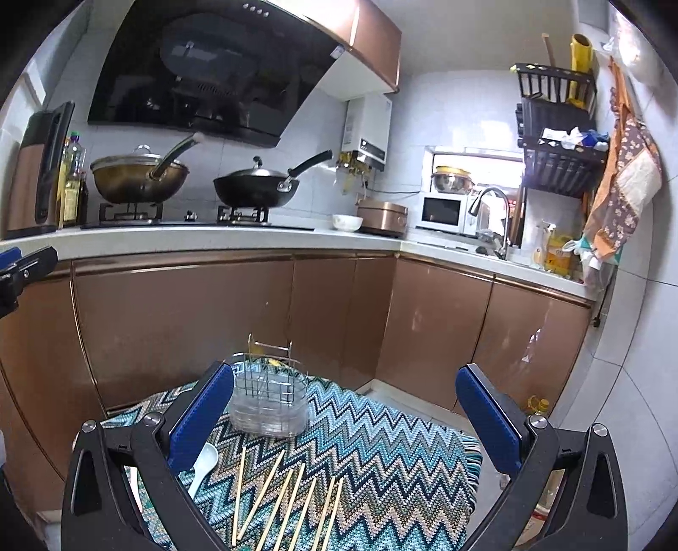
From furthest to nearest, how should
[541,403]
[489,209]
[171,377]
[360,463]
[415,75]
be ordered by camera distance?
[415,75] → [489,209] → [541,403] → [171,377] → [360,463]

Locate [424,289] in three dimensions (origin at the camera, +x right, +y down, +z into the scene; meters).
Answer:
(0.346, 0.006, 1.102)

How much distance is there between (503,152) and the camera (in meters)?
1.24

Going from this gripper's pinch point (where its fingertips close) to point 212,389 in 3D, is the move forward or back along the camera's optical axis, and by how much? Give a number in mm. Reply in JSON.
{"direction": "back", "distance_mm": 38}

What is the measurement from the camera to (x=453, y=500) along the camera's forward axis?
0.913 feet

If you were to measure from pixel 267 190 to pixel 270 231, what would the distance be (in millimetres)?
252

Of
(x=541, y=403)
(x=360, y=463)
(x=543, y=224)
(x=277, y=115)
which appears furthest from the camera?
(x=543, y=224)

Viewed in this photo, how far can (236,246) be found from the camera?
0.55 m

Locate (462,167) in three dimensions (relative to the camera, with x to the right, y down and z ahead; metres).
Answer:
(0.766, -0.788, 1.447)

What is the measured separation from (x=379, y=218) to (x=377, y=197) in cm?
38.6

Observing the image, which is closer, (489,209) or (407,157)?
(489,209)

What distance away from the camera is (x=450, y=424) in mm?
1052

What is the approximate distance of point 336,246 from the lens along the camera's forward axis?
0.81 m

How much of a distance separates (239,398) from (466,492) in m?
0.41

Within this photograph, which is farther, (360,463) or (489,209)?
(489,209)

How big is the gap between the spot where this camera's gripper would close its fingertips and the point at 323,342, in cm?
78.6

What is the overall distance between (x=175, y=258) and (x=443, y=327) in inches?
39.56

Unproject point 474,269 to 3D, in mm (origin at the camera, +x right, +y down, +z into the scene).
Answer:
(518, -76, 951)

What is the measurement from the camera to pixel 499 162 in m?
1.29

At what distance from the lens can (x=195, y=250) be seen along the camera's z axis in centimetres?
47.4

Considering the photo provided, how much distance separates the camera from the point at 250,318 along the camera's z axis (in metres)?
0.63

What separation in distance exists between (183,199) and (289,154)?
60.7cm

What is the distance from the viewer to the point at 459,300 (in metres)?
1.01

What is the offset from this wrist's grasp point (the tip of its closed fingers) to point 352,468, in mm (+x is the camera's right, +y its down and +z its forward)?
(11, 260, 227)

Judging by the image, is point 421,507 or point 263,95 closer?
point 421,507

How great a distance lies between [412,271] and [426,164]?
912 millimetres

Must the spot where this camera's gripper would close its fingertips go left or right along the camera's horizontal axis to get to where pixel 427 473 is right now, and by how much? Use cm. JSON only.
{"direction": "right", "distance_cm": 14.1}
